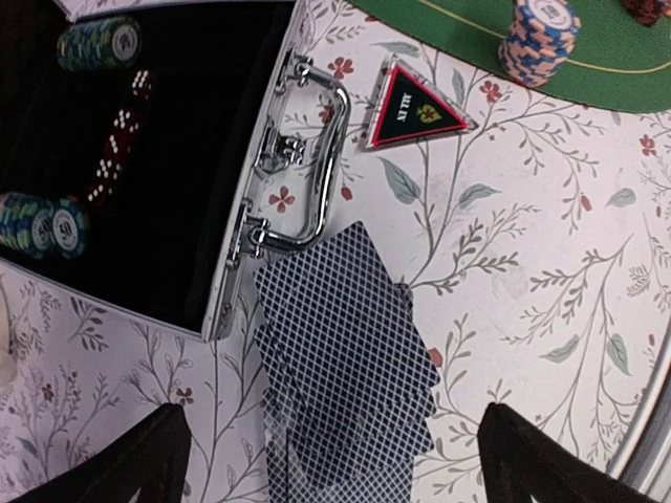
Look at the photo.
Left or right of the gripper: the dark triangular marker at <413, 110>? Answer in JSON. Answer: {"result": "right"}
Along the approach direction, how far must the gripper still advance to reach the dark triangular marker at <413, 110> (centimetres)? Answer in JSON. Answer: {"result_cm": 15}
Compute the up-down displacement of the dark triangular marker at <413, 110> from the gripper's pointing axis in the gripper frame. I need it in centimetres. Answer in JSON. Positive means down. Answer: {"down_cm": -8}
